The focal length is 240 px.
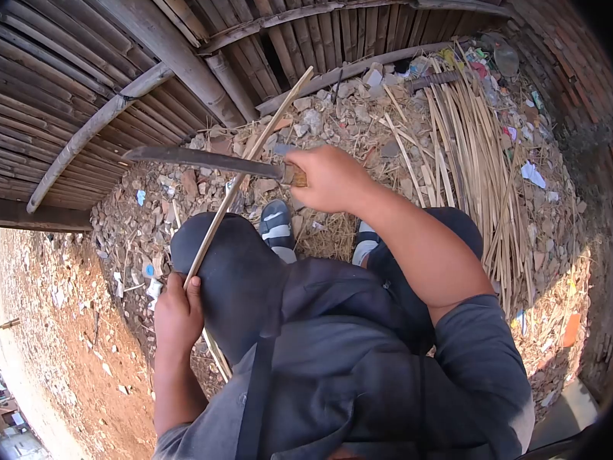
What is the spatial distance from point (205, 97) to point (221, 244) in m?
0.463

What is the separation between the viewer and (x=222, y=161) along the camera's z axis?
0.280m

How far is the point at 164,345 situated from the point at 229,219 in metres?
0.239

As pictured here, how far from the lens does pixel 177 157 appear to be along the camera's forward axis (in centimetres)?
25.0

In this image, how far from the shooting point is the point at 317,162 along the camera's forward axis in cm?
29.3

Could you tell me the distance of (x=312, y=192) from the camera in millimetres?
312

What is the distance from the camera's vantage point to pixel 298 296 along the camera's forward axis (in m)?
0.325

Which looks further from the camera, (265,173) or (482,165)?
(482,165)

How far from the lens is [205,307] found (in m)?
0.381

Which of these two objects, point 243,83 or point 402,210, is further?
point 243,83

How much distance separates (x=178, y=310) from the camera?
0.946ft

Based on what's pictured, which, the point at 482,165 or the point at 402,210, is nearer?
the point at 402,210

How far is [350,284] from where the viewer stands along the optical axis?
356 millimetres

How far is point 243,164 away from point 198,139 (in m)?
0.622

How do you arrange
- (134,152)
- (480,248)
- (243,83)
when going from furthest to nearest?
(243,83) > (480,248) > (134,152)

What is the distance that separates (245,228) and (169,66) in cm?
45.8

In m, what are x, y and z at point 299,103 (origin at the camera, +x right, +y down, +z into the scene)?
(-0.018, -0.428, 0.718)

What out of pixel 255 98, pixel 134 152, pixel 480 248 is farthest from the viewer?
pixel 255 98

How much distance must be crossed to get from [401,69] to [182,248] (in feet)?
3.274

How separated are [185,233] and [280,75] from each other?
60.3 centimetres

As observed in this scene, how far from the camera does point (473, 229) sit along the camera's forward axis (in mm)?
340

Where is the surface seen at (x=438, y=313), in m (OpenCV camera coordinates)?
(0.202, 0.126, 0.303)

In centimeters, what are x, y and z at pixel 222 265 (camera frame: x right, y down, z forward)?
(-13.5, 5.9, 36.5)
